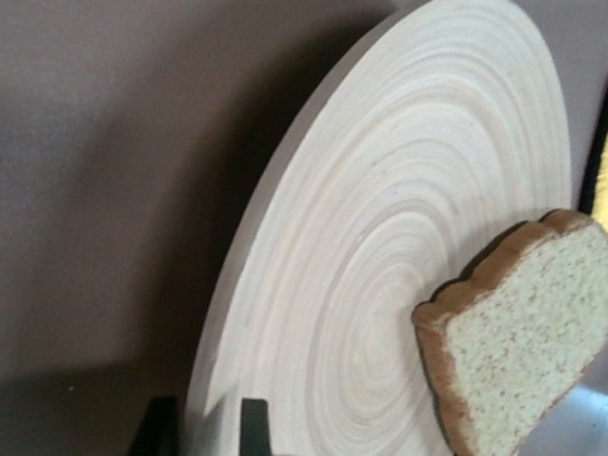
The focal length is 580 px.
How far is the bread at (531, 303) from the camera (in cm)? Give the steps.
Real size ≈ 14.4 cm
Endpoints: (437, 415), (598, 225)
Size in the image = sqrt((598 - 437)^2 + (415 - 225)^2) = 249 px
Distance from the camera = focal length * real size / size in the image = 580 * 14.4 / 249 = 33.5 cm
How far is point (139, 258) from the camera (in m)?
0.176
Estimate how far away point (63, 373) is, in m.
0.163
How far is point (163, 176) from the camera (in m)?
0.177
